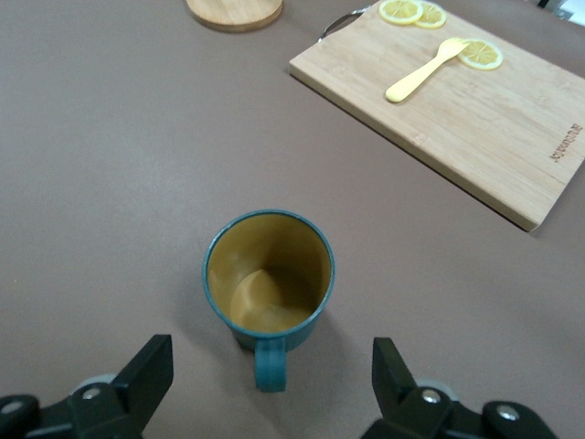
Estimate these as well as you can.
Operator: If every pixel's x were replaced by width minus x, which side would the rectangular wooden cutting board seen at (500, 130) land on, left or right?
Robot: Left.
Operator: If the camera pans steadily, which direction, left or right, keeps the rectangular wooden cutting board seen at (500, 130) in view the longest?
Robot: Right.
Operator: A caption banner slides in from one edge of the photo. From which edge, top or bottom, must it come to cover the cup seen at (269, 265) before the handle seen at (271, 352)?
Robot: Top.
